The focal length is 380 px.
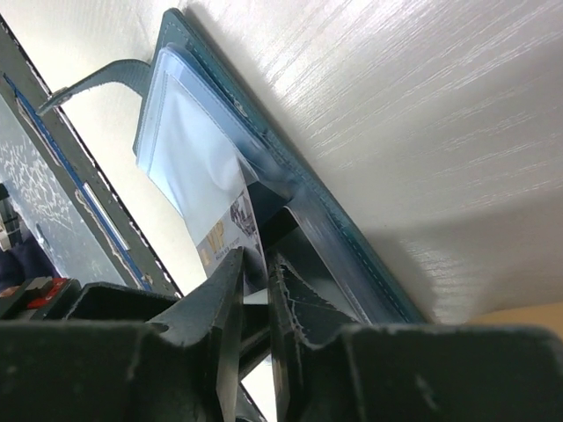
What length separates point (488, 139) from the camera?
9.0 cm

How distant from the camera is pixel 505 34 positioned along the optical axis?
0.079m

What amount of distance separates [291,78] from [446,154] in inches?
2.03

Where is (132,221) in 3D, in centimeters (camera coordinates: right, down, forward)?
(-11.6, 0.9, 28.9)

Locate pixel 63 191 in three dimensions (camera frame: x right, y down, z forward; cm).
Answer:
(-22.3, -2.0, 37.4)

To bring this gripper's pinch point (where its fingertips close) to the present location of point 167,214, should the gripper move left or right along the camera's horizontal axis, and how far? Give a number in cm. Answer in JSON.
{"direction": "left", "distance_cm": 6.2}

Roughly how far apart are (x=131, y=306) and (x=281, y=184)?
85mm

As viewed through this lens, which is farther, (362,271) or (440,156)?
(362,271)

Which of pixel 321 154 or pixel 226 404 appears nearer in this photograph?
pixel 226 404

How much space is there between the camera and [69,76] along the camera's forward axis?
0.236m

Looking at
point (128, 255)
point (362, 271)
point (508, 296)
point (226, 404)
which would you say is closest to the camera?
point (226, 404)

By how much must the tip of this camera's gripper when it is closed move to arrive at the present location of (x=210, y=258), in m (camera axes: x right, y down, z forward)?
(-0.025, 0.006, 0.037)

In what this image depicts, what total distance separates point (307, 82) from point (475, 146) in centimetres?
5.1

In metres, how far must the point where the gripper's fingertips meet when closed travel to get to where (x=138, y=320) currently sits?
0.061

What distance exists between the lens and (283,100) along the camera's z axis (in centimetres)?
12.6

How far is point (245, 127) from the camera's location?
0.444 feet

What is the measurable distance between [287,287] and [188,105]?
8.4 centimetres

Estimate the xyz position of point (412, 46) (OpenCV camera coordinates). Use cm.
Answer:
(3.1, -3.9, 9.1)

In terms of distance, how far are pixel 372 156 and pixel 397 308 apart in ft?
0.178

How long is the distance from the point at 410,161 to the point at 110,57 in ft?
0.532

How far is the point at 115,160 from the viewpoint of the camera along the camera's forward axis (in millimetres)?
251

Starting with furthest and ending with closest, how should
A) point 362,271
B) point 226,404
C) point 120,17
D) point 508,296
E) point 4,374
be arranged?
1. point 120,17
2. point 362,271
3. point 508,296
4. point 226,404
5. point 4,374

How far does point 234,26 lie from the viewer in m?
0.124

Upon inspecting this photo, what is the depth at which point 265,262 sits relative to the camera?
0.140 meters

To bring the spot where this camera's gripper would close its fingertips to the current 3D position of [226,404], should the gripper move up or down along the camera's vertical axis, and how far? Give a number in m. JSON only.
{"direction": "down", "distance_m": 0.026}

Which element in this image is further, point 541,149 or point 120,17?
point 120,17

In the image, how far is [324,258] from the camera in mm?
135
